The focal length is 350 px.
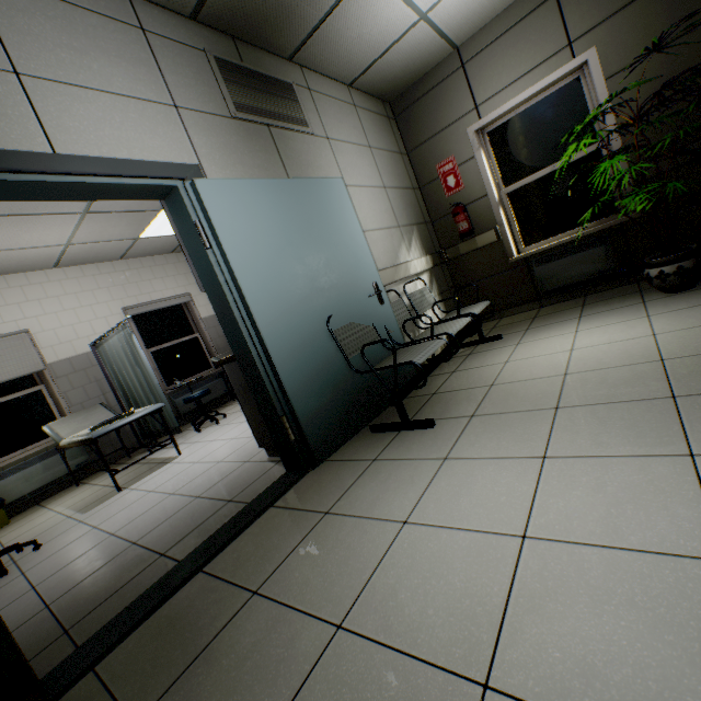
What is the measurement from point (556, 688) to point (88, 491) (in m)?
5.49

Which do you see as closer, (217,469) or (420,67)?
(217,469)

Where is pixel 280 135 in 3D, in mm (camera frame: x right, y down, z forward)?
(-598, -1849, 3012)

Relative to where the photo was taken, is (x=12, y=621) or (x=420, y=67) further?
(x=420, y=67)

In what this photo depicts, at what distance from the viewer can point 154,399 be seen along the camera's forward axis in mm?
4980

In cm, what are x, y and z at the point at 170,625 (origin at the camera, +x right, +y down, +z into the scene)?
(-77, 118, 151)

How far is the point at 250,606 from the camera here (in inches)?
56.4

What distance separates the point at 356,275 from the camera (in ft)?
10.0

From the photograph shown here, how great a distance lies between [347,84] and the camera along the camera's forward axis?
13.2ft

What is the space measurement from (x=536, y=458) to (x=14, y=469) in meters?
6.52

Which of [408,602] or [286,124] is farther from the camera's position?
[286,124]

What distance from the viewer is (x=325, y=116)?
3590 millimetres

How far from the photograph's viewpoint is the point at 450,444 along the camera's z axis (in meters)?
2.07

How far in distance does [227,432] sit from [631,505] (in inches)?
174

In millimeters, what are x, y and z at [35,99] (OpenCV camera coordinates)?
(-1544, -1233, 1719)

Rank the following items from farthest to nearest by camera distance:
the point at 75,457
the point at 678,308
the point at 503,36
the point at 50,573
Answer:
the point at 75,457 > the point at 503,36 > the point at 678,308 > the point at 50,573

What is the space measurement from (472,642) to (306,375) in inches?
69.6

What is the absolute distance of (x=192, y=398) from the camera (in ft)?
17.6

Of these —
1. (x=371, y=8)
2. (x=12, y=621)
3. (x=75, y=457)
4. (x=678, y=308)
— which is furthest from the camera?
(x=75, y=457)

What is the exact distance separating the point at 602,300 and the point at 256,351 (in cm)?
367

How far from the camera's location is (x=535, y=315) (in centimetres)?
427

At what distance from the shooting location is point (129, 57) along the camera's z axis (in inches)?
83.9

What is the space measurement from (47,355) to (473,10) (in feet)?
23.7
